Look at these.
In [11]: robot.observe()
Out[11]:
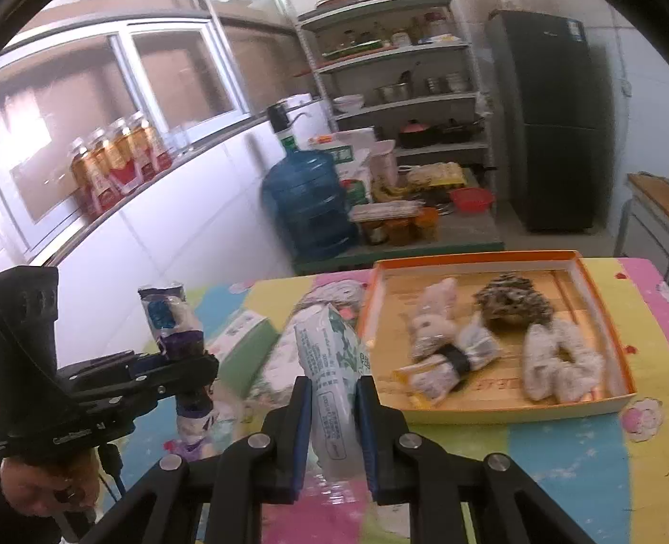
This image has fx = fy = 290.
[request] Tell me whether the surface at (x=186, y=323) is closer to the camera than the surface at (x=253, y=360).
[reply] yep
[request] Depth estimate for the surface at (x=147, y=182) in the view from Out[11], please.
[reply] Maybe 57.4 centimetres.
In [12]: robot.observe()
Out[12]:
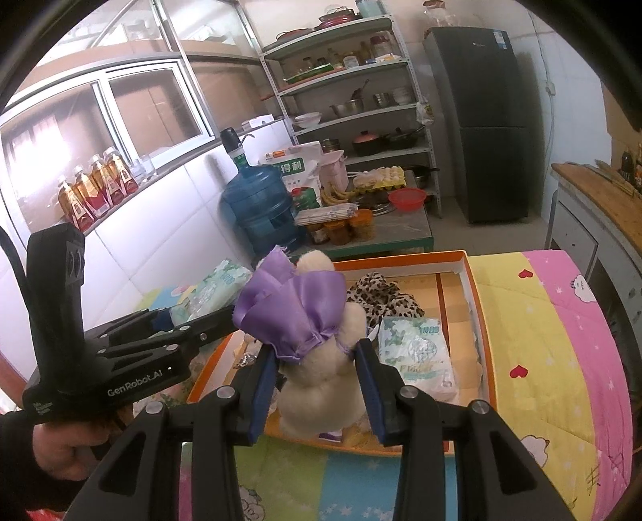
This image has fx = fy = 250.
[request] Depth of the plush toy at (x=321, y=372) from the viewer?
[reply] Depth: 11.3 centimetres.
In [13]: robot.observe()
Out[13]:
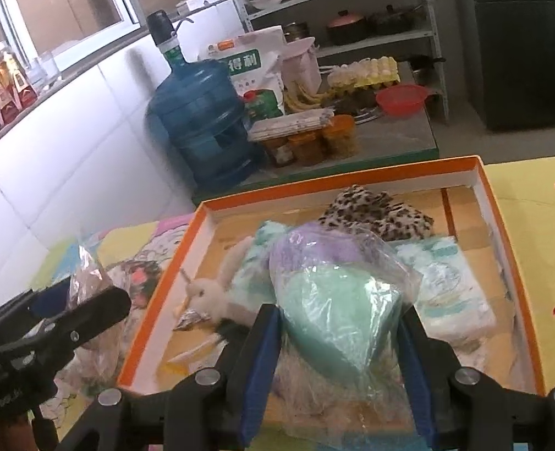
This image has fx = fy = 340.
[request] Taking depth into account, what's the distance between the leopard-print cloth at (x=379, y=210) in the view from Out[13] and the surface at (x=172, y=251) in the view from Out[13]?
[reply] Around 25.2 centimetres.
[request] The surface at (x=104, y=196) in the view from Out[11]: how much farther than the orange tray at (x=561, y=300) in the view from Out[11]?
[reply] Looks like 17.2 centimetres.
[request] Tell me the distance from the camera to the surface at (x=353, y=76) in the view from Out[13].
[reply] Looks like 123.0 centimetres.
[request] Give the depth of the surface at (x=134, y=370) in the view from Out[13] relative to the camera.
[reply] The surface at (x=134, y=370) in the view from Out[13] sits about 25.4 centimetres away.
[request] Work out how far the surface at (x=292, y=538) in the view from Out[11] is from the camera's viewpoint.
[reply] Approximately 17.7 centimetres.
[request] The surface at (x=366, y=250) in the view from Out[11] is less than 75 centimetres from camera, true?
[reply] nope
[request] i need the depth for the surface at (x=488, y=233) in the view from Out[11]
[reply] It's 93.3 centimetres away.
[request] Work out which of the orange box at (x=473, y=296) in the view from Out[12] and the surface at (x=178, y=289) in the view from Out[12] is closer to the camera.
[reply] That would be the orange box at (x=473, y=296) in the view from Out[12].
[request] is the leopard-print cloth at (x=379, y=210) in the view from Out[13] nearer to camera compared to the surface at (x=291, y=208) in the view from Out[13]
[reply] yep
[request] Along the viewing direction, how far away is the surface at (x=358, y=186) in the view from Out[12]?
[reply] It's 125.6 centimetres away.
